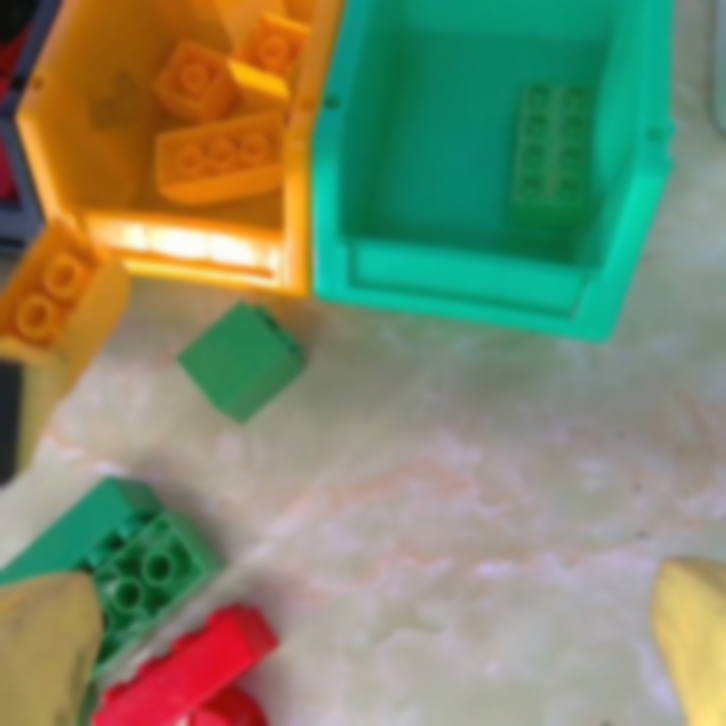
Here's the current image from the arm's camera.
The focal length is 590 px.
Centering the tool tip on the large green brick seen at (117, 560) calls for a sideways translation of 0.10 meters left.
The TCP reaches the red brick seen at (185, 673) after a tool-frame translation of 0.07 meters left, 0.12 meters down and 0.08 meters forward.
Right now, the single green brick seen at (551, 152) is 0.23 meters from the gripper tips.
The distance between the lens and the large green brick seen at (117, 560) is 0.24 meters.
